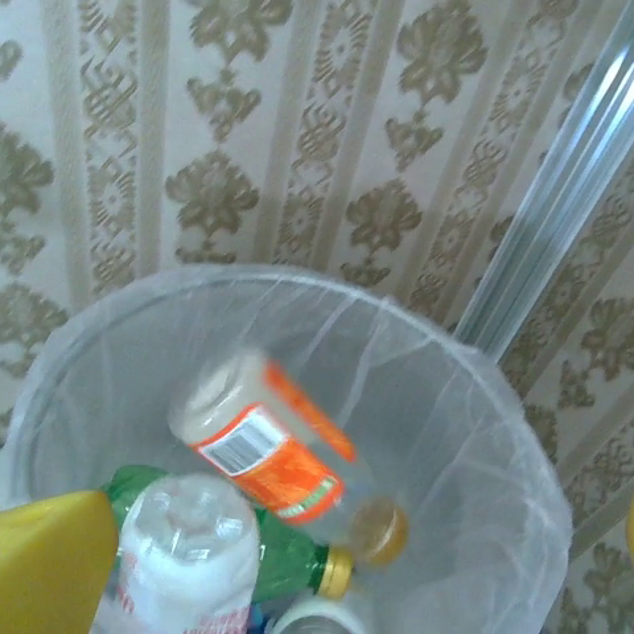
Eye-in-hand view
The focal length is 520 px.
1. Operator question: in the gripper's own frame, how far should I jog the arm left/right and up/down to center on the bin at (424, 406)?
Move the gripper 4.2 cm right and 14.0 cm down.
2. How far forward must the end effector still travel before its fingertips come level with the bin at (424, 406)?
23.4 cm.
